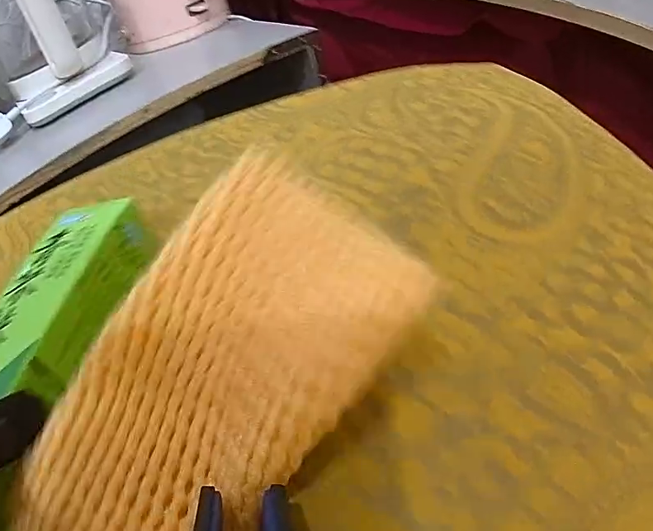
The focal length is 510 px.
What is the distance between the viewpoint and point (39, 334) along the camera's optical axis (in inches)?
5.79

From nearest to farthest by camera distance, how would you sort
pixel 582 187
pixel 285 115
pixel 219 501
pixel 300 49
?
pixel 219 501 → pixel 582 187 → pixel 285 115 → pixel 300 49

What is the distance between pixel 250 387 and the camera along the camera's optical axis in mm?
126

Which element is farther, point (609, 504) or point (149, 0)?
point (149, 0)

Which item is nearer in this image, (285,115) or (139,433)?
(139,433)

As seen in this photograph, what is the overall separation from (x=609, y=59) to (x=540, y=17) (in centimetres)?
8.4

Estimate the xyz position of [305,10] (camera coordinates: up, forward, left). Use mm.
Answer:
(339, 616, 15)

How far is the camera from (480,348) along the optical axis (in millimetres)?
148

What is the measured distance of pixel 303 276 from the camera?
13.8cm

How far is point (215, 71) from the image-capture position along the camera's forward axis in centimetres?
48.2

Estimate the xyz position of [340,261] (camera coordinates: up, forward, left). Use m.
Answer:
(0.001, 0.141, -0.004)

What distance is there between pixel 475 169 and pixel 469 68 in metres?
0.124

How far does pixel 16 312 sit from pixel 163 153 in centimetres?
15.4

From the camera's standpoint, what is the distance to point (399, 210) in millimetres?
203

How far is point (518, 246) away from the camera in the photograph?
0.583ft

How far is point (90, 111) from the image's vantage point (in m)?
0.486

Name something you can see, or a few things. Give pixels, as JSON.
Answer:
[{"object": "orange foam fruit net", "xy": [226, 362]}]

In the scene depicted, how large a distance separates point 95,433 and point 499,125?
0.739 feet
